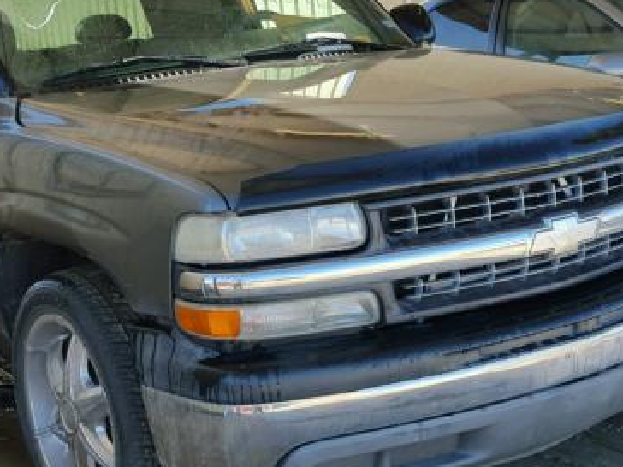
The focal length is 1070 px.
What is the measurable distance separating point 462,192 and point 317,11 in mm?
1859

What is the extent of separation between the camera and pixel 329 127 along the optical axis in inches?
107

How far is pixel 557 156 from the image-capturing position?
8.79 ft

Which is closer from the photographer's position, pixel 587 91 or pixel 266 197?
pixel 266 197

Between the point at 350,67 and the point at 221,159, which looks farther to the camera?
the point at 350,67

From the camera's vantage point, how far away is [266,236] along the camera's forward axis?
2427mm

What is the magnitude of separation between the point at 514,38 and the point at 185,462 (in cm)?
420

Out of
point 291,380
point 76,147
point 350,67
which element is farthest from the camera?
point 350,67

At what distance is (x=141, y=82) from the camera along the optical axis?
11.3 feet

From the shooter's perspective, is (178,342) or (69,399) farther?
(69,399)

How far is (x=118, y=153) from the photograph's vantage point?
2.75 metres

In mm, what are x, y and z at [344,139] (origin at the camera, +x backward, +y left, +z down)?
(-2615, -81, -231)

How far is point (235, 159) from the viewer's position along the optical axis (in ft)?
8.31

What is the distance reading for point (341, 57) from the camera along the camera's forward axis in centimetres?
382

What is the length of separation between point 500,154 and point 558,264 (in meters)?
0.34

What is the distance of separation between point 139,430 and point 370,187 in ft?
2.78

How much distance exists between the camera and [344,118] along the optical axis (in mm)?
2788

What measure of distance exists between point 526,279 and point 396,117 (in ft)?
1.75

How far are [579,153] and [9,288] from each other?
5.86 ft

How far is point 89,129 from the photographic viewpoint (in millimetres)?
2953

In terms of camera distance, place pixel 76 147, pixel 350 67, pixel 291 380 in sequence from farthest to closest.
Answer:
pixel 350 67
pixel 76 147
pixel 291 380

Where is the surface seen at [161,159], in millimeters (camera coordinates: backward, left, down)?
(-2632, 372, -183)

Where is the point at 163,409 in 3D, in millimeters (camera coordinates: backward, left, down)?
(-2499, 348, 414)
